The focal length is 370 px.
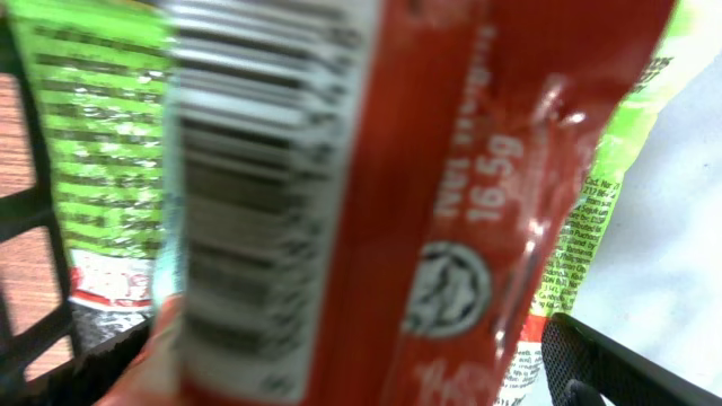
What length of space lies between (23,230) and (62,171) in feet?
0.061

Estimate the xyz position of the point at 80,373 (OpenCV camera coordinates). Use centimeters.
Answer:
(-5.0, 3.0, 6.5)

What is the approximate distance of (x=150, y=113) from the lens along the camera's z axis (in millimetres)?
78

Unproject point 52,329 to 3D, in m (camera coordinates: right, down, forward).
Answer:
(-0.084, 0.034, 0.098)

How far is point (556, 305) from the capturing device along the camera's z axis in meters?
0.100

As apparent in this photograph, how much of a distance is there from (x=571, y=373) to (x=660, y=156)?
0.065 meters

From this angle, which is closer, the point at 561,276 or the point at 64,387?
the point at 64,387

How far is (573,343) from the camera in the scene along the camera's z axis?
8.1 cm

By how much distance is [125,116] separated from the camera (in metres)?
0.079

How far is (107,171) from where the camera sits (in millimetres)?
83

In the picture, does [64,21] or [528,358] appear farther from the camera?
[528,358]

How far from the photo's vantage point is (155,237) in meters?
0.088

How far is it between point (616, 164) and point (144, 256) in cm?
11.9

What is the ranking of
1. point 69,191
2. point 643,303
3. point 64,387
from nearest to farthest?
point 64,387
point 69,191
point 643,303

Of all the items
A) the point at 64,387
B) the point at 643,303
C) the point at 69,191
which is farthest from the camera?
the point at 643,303

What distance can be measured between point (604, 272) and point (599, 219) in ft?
0.096

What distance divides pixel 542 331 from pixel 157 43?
0.382 feet

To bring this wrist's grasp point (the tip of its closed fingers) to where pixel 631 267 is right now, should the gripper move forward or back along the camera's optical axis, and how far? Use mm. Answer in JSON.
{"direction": "forward", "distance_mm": 18}

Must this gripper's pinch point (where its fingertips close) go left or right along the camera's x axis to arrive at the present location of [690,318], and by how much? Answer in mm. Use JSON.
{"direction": "right", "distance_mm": 110}

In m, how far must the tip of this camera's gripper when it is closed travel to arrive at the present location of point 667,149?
0.098

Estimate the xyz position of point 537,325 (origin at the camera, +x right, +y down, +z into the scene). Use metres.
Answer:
(0.048, 0.033, 0.100)

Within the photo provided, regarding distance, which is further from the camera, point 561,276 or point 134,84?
point 561,276

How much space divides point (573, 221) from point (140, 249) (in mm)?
109

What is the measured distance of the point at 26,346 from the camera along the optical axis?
0.304 ft

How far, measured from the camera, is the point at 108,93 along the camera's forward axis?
0.253 ft

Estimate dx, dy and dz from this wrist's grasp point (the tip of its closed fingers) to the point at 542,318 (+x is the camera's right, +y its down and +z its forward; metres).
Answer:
(0.050, -0.002, 0.004)

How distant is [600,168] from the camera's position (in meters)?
0.091
